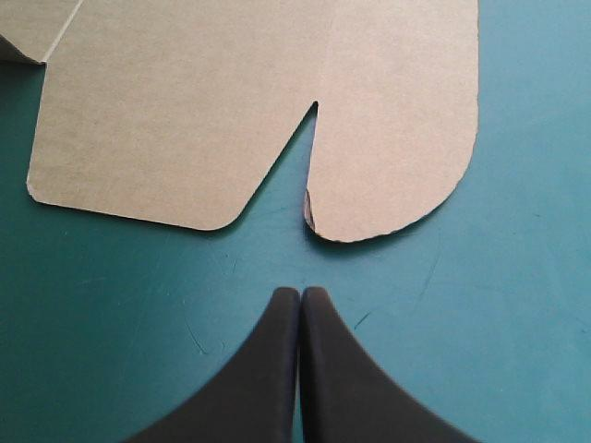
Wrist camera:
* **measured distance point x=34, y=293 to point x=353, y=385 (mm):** 207
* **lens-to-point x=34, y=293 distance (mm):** 228
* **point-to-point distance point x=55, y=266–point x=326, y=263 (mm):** 138
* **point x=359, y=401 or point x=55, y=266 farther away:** point x=55, y=266
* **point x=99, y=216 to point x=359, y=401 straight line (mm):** 211
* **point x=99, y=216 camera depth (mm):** 246
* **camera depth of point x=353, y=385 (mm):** 75
